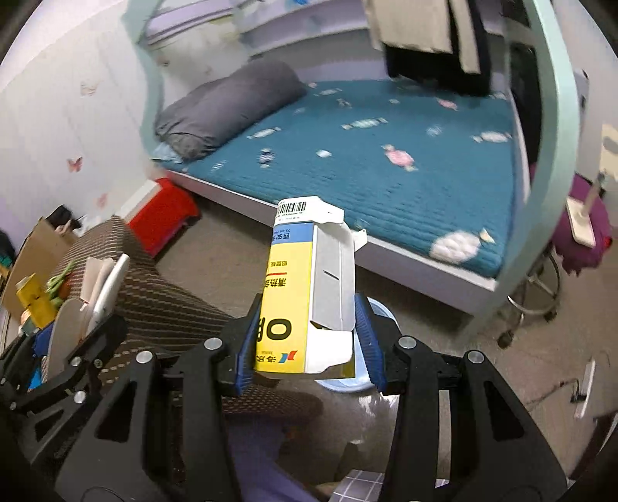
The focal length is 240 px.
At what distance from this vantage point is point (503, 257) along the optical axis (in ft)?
1.127

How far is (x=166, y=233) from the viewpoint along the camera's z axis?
132.8 centimetres

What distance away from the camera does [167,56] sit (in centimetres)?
109.4

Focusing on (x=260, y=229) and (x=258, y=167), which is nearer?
(x=258, y=167)

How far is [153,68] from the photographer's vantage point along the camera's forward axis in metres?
1.064

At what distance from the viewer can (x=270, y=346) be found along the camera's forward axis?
8.4 centimetres

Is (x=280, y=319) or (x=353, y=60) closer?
(x=280, y=319)

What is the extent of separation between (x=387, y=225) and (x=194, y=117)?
109.2cm

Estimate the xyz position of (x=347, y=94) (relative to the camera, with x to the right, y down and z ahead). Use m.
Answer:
(0.207, -0.813, 1.166)

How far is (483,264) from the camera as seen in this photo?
35.7 cm

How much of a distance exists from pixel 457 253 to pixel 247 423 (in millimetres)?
506

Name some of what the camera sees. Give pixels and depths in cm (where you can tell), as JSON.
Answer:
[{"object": "light blue bin", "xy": [377, 307]}, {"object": "red box", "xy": [162, 216], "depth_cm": 127.5}, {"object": "stool", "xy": [537, 294]}]

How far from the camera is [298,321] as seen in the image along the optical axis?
3.47 inches

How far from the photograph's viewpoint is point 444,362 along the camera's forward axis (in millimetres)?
67

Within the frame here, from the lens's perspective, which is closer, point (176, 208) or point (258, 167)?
point (258, 167)

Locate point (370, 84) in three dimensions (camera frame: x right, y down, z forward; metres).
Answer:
(0.361, -0.937, 1.209)

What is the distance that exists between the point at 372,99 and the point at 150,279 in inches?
46.74

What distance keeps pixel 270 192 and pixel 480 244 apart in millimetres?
577
